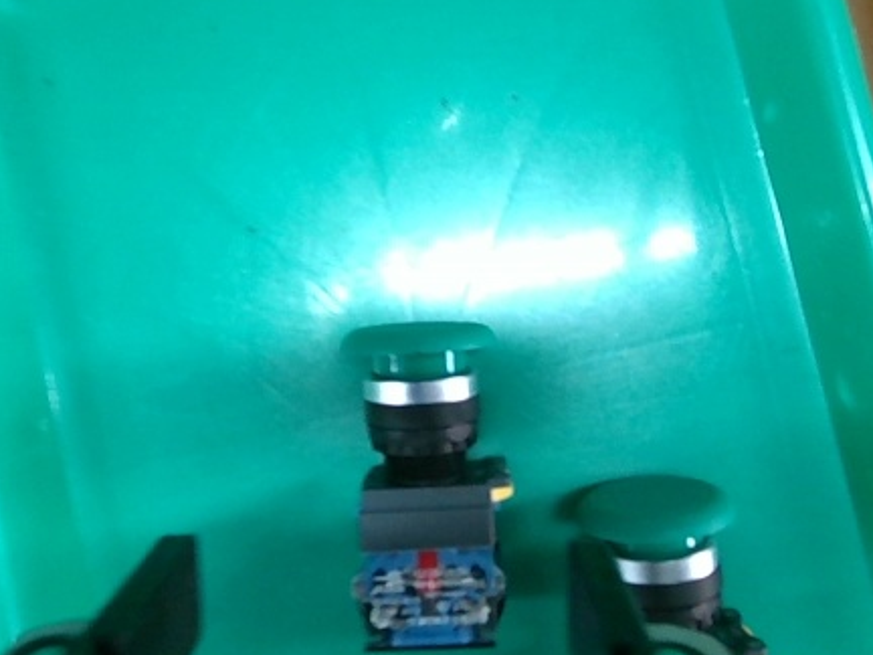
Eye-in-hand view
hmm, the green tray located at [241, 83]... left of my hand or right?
left
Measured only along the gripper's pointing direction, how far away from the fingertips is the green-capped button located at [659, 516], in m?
roughly 0.03 meters
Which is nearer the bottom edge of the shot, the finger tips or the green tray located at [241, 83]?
the finger tips
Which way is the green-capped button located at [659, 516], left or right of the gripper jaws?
right
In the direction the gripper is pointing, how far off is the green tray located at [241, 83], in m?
roughly 0.08 meters
